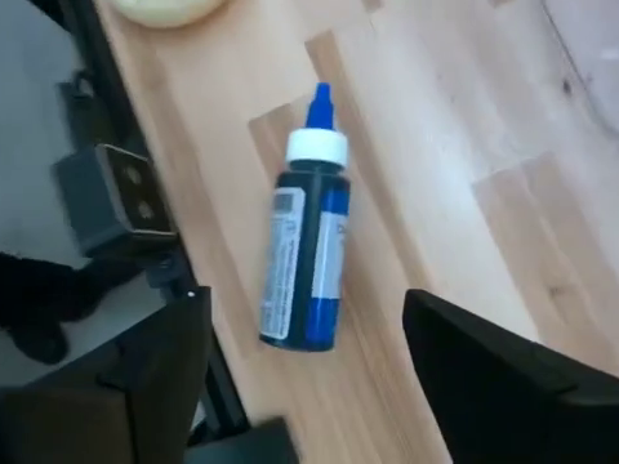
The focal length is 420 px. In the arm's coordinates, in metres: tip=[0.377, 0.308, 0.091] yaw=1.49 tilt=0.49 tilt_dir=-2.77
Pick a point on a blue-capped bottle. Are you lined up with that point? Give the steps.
Blue-capped bottle: pixel (308, 259)
Going straight down, the gripper lands at: (335, 289)
Gap right in the image ≈ -0.011 m
Gap up in the image ≈ 0.013 m
Image right, in the arm's axes = (cos(yaw), sin(yaw)) = (cos(1.49), sin(1.49)) = (0.081, 0.997)
Image up, in the arm's axes = (-sin(yaw), cos(yaw)) = (-0.997, 0.081)
Move = gap right * image right + gap up * image up = -0.011 * (0.081, 0.997) + 0.013 * (-0.997, 0.081) = (-0.014, -0.010) m
New position = tip + move = (0.377, 0.308) + (-0.014, -0.010) = (0.363, 0.298) m
Distance to move = sqrt((-0.014)^2 + (-0.010)^2) = 0.017 m
Lined up (within 0.02 m)? 0.017 < 0.02, so yes
